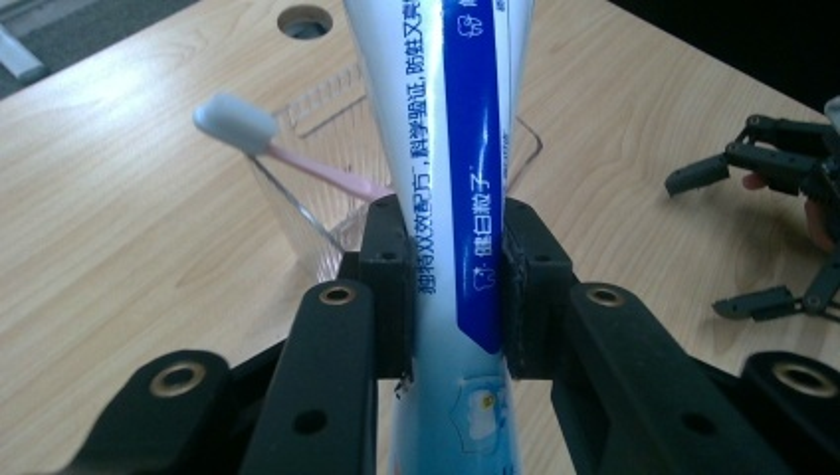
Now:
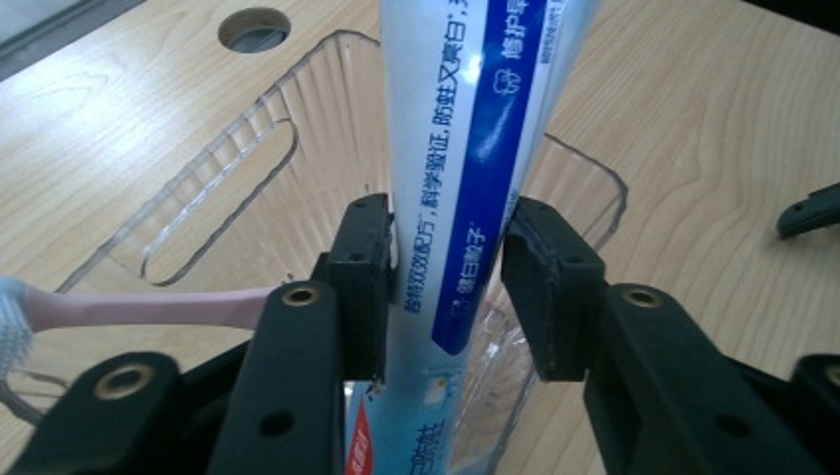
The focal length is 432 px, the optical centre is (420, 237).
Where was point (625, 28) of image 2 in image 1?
[583, 47]
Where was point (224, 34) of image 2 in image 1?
[281, 22]
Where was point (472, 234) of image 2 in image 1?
moved
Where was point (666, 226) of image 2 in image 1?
[592, 188]
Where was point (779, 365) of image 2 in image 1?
[651, 278]
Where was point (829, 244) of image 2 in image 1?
[698, 209]
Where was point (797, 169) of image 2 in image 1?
[688, 159]
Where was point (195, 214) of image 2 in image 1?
hidden
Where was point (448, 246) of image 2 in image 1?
[450, 154]
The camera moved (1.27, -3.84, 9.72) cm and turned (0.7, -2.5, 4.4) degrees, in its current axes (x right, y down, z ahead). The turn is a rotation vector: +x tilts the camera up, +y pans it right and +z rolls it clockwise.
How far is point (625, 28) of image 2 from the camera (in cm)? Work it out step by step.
Same point in image 1: (583, 47)
Lens distortion: small
Corrected for the turn = (583, 47) rotated by (-0.7, 2.5, -4.4) degrees = (589, 37)
Parallax in x = 589 - 625 = -36 px
Pixels from centre = 589 - 420 = 169 px
Depth = (focal length * move right - pixels from centre * move ahead) / parallax = (432 * 1.27 - 169 * 9.72) / (-36) = (548.64 - 1642.68) / (-36) = -1094.04 / (-36) = 30.4 cm
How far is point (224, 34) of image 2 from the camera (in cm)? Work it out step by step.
Same point in image 1: (281, 22)
Lens distortion: small
Corrected for the turn = (281, 22) rotated by (-0.7, 2.5, -4.4) degrees = (287, 42)
Parallax in x = 287 - 224 = 63 px
Pixels from centre = 287 - 420 = -133 px
Depth = (focal length * move right - pixels from centre * move ahead) / parallax = (432 * 1.27 - (-133) * 9.72) / 63 = (548.64 - (-1292.76)) / 63 = 1841.4 / 63 = 29.2 cm
